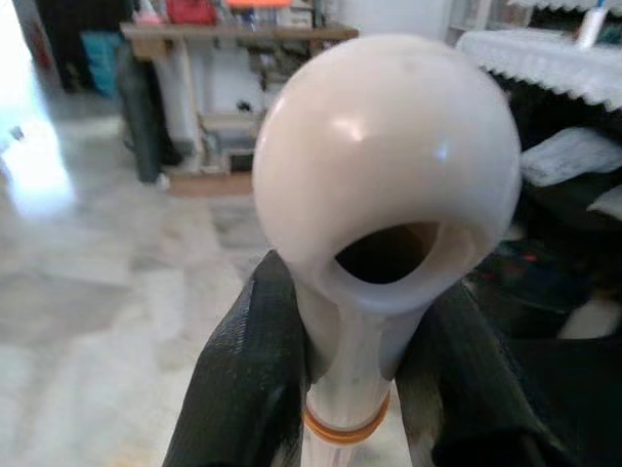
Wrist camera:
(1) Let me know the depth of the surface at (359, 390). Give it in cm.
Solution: 8.3 cm
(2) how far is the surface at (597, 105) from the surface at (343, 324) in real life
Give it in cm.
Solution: 125.1 cm
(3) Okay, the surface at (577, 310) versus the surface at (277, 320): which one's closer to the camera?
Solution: the surface at (277, 320)
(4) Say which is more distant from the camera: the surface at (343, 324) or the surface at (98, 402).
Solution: the surface at (98, 402)
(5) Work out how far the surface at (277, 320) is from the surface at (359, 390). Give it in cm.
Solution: 2.8 cm
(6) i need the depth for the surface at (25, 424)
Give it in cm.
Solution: 92.3 cm
